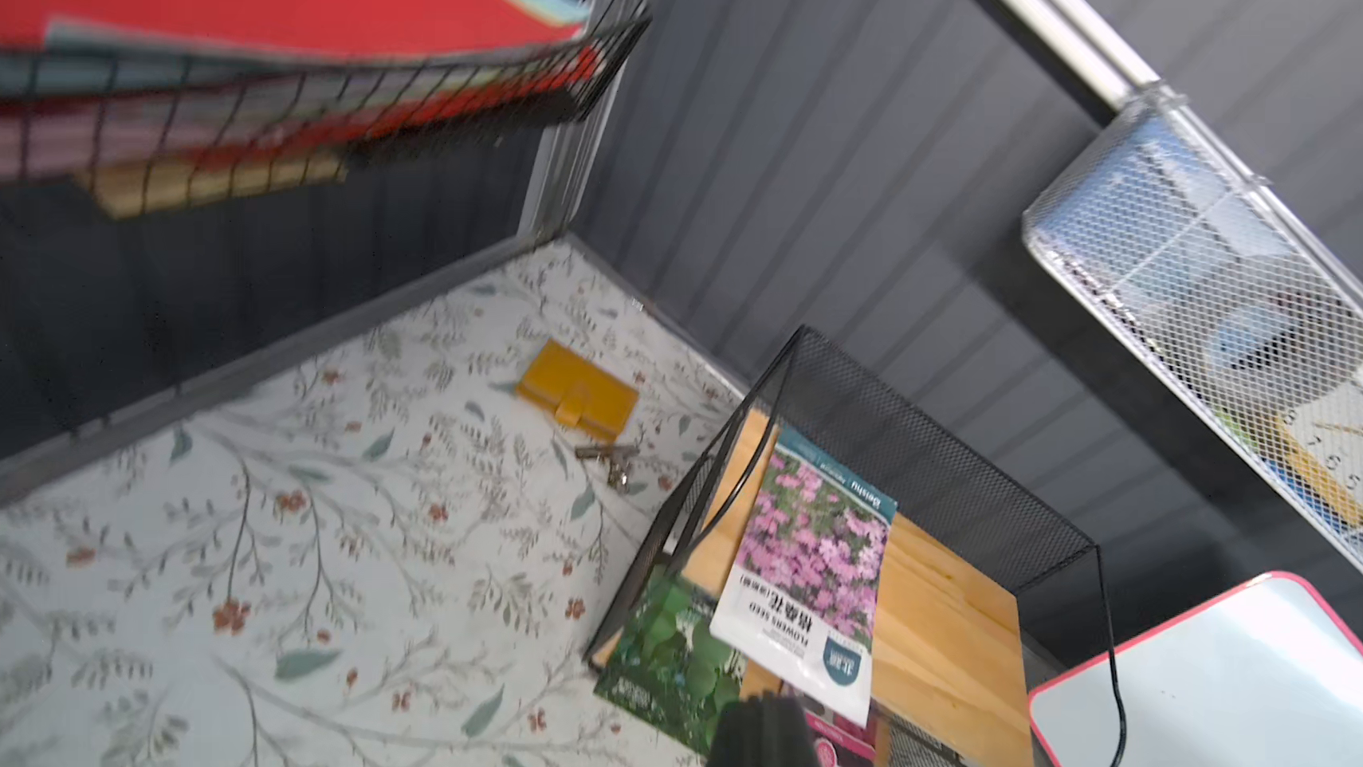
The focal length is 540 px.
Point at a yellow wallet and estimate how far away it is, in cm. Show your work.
Pixel: (566, 384)
Edge pixels: (531, 365), (625, 424)
Apparent span = √((625 - 531)² + (424 - 365)²) = 111 px
Physical span ≈ 10.5 cm
Distance from the camera = focal length × physical span / apparent span = 540 × 10.5 / 111 = 51.1 cm
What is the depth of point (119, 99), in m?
0.131
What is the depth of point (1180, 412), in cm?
54.0
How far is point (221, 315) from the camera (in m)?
0.372
